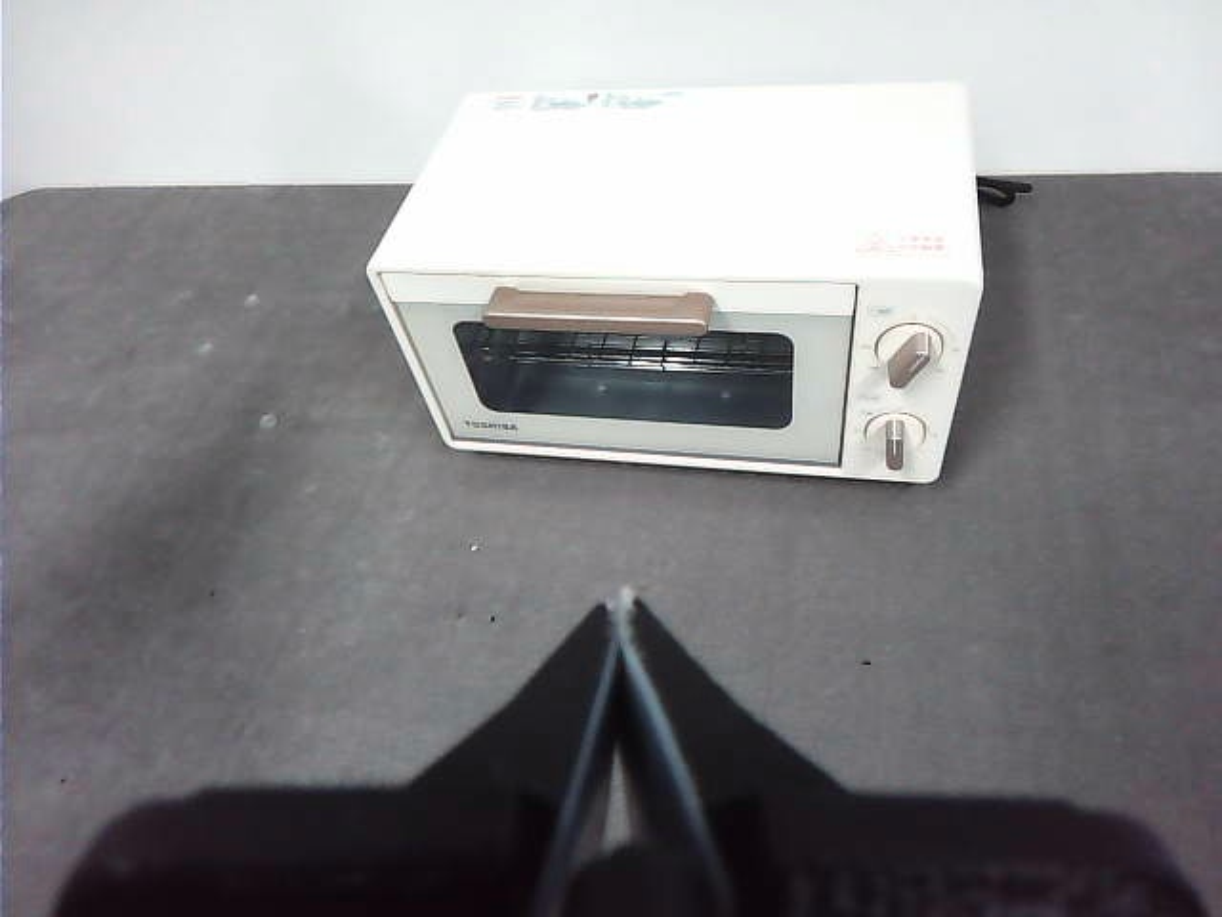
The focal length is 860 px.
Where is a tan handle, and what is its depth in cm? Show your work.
Position in the image: (520, 310)
Edges: (486, 308), (709, 315)
Apparent size = √((709 - 486)² + (315 - 308)²) = 223 px
True size ≈ 13.1 cm
Depth = focal length × true size / apparent size = 860 × 13.1 / 223 = 50.5 cm
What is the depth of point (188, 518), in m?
0.67
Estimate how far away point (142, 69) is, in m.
0.89
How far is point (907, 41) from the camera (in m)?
0.75
